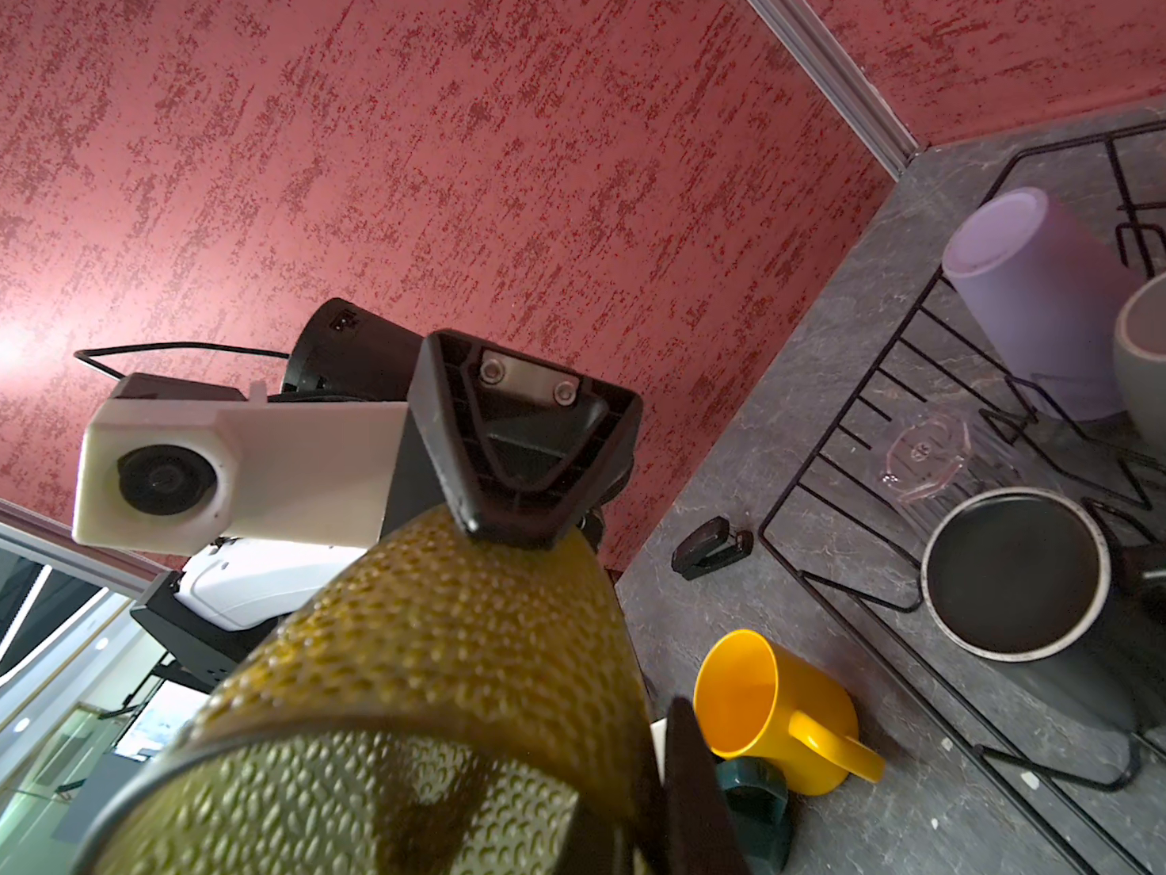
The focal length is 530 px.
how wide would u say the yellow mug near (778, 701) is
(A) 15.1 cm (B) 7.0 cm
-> (B) 7.0 cm
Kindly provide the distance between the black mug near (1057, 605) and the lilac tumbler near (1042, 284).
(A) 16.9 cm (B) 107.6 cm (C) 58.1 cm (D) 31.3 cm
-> (A) 16.9 cm
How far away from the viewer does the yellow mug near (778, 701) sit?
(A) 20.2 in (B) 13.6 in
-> (B) 13.6 in
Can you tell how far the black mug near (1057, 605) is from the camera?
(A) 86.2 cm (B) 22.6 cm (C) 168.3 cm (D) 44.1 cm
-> (B) 22.6 cm
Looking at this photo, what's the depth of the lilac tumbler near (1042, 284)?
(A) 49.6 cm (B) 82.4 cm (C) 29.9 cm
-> (C) 29.9 cm
